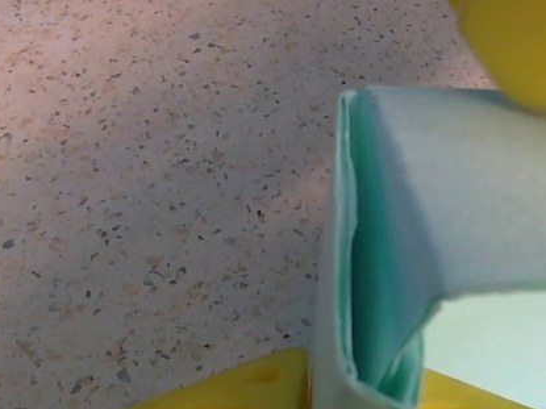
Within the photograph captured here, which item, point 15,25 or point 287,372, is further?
point 15,25

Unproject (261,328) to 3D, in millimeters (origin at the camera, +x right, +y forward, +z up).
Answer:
(-3, 150, -36)

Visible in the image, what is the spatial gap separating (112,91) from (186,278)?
85 millimetres

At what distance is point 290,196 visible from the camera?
0.575ft

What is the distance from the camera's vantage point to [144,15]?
226 millimetres

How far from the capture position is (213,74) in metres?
0.207

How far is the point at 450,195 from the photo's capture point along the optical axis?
51mm

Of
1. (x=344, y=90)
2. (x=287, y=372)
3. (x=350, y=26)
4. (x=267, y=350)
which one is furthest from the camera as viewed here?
(x=350, y=26)

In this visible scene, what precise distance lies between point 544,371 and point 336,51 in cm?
15.1

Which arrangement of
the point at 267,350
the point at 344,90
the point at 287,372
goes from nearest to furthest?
1. the point at 287,372
2. the point at 267,350
3. the point at 344,90

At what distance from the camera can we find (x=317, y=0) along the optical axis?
0.236 metres

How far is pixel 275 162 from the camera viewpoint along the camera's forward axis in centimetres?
18.3

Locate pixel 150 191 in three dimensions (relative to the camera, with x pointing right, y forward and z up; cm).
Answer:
(-4.0, 17.6, 0.5)

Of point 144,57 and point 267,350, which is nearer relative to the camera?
point 267,350

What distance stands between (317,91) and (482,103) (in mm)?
145

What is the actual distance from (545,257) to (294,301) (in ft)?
0.378

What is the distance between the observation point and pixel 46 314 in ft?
0.500

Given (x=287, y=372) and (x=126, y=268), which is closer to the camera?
(x=287, y=372)

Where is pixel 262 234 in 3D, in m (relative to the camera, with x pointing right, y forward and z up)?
(-0.003, 0.167, -0.010)

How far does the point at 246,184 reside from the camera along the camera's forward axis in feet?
0.583

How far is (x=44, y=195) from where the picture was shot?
17.4 cm

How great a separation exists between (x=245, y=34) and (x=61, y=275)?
0.124 m
